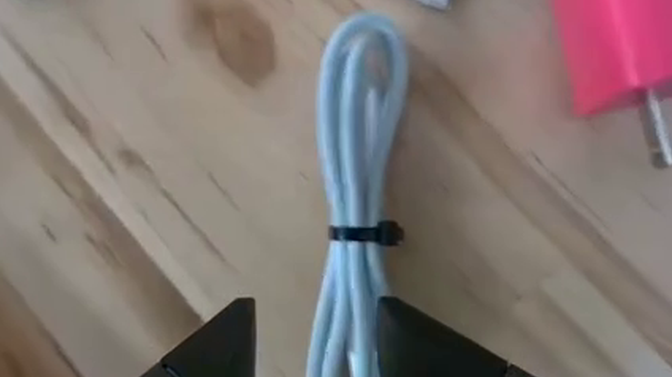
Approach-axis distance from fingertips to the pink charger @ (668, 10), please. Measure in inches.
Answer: 0.4
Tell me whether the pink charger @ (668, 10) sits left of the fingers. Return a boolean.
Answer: False
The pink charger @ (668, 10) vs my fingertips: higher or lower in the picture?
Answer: Higher
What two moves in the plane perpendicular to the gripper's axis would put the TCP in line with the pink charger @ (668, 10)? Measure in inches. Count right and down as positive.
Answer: (2.6, -2.5)
